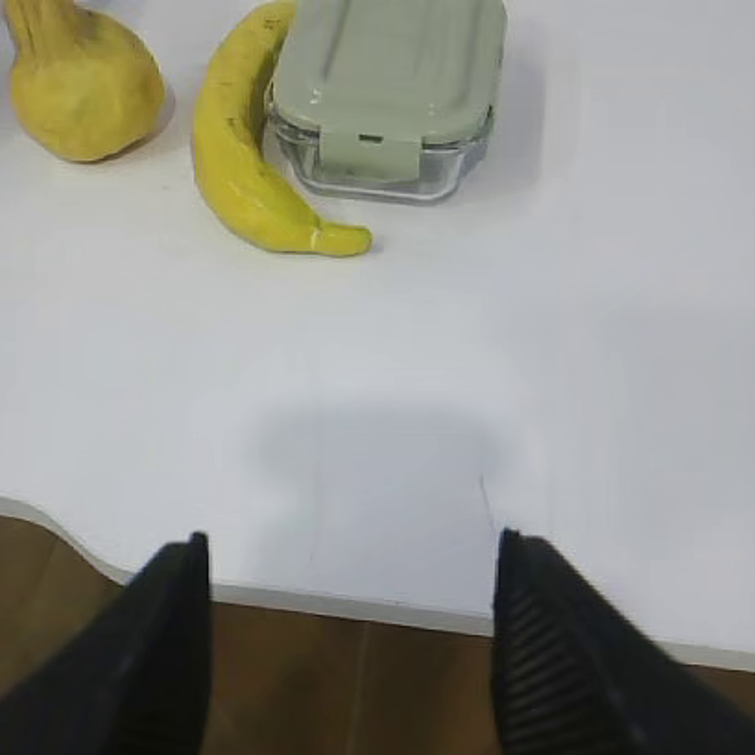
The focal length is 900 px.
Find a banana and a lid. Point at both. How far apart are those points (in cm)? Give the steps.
Banana: pixel (250, 194), depth ≈ 41.4 cm
Lid: pixel (388, 78), depth ≈ 40.7 cm
Offset across the image ≈ 8.1 cm
Depth offset = 41.4 - 40.7 = 0.7 cm
Distance = sqrt(offset across the image^2 + depth offset^2) = sqrt(8.1^2 + 0.7^2) = 8.1 cm
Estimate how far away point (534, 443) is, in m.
0.372
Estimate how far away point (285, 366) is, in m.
0.392
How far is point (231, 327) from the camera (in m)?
0.405
